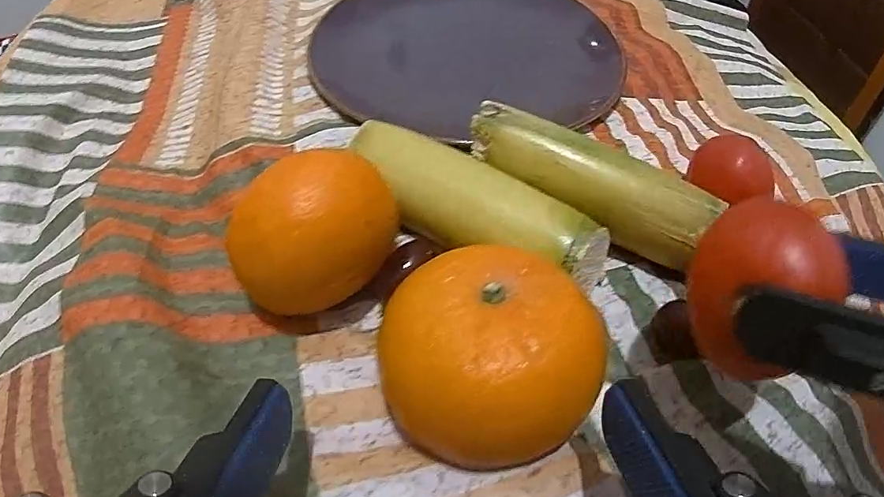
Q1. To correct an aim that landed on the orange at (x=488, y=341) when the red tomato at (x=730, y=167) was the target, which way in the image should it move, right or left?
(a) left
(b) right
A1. (b)

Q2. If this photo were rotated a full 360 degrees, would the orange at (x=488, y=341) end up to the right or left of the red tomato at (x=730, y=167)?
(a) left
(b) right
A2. (a)

